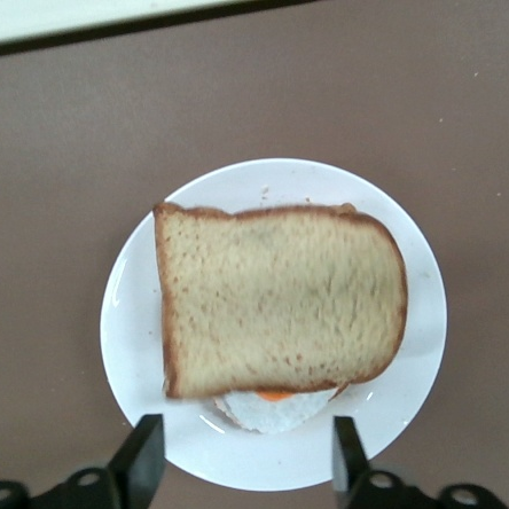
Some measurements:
Input: Say the depth of the plate at (133, 310). Answer in millimeters. No need to be exact.
Output: 277
Input: gap between jaw tips and the slice at (279, 300) in millimeters? No need to be exact.
Output: 100
Input: For alignment with the plate at (133, 310), what lateral step should the arm take in millimeters? No need to be exact. Count right as positive.
Output: -80
Input: How deep is the fried egg at (275, 408) relative to the fingertips, in the gripper's pointing direction in millimeters? No need to be exact.
Output: 129
